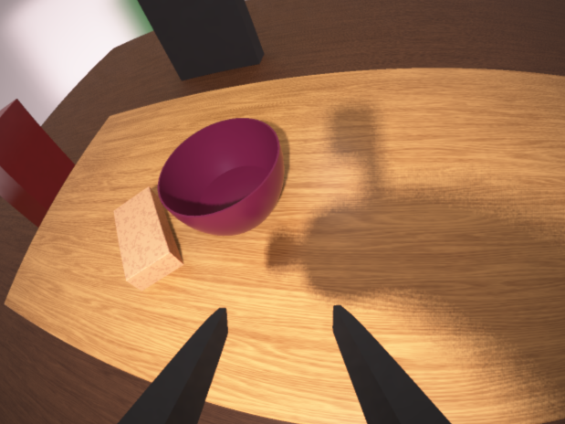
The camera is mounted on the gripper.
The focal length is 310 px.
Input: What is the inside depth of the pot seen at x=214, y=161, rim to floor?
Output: 2.7 in
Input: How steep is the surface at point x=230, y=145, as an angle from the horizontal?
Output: 73°
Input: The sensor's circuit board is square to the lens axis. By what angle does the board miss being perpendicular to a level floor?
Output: 52°
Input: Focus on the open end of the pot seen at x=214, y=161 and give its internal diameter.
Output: 5.9 in
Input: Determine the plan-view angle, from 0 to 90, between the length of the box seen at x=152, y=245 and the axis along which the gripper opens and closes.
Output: 62°
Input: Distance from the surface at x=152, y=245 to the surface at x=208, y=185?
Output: 4.8 in
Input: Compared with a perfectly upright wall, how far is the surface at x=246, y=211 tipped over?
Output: 7°
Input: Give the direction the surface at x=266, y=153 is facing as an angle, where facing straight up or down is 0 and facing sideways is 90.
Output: 69°
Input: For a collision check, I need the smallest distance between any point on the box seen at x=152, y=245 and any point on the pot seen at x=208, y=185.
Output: 1.1 in
